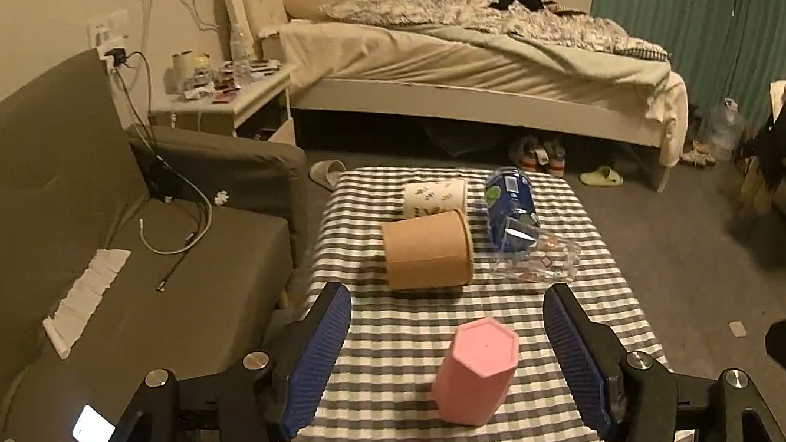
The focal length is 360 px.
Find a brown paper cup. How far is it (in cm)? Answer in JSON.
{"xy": [428, 251], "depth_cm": 36.0}
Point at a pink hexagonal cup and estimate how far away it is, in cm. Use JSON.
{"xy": [477, 368], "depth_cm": 23.0}
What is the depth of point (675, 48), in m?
2.644
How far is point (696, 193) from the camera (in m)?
1.717
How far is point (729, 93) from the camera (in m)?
2.623
